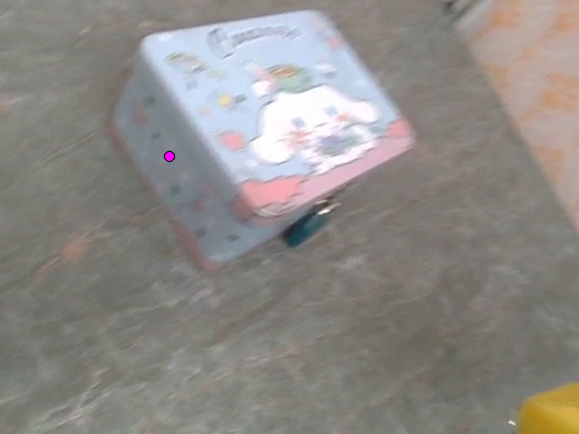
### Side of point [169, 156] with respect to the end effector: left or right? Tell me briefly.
Relative to the gripper, point [169, 156] is on the left.

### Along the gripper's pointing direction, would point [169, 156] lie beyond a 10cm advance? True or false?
True

